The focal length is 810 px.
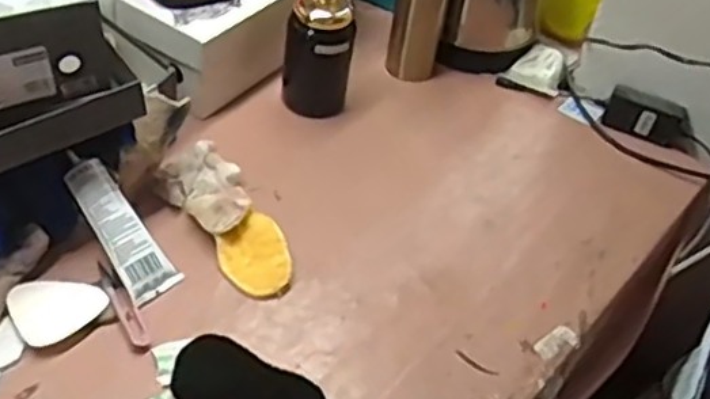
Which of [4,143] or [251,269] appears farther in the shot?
[251,269]

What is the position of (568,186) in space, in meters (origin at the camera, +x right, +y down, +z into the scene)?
(0.233, -0.017, 0.918)

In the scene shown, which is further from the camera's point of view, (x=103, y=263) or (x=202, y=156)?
(x=202, y=156)

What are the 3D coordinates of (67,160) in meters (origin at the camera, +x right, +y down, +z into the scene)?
(-0.271, -0.037, 0.740)

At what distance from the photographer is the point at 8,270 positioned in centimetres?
71.2

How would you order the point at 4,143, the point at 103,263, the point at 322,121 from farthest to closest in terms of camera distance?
the point at 322,121, the point at 103,263, the point at 4,143

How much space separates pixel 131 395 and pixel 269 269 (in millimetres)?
172

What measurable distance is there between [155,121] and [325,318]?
0.810 ft

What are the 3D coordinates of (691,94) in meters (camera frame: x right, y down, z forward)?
(0.376, -0.121, 0.933)

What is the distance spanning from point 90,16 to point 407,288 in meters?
0.39

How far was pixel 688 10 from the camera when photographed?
2.875 feet

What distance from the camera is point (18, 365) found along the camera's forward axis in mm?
673

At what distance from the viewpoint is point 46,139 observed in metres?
0.69

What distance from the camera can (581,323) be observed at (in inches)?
31.18

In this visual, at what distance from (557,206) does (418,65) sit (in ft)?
0.84

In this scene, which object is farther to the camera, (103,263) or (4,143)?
(103,263)

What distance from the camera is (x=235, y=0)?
2.984ft

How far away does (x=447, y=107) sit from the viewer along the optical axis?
0.99 metres

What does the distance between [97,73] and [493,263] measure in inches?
16.63

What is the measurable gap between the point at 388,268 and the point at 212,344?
0.22 metres

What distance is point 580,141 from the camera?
98.3 centimetres

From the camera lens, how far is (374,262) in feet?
2.72

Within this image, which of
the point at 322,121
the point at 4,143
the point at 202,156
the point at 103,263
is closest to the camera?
the point at 4,143
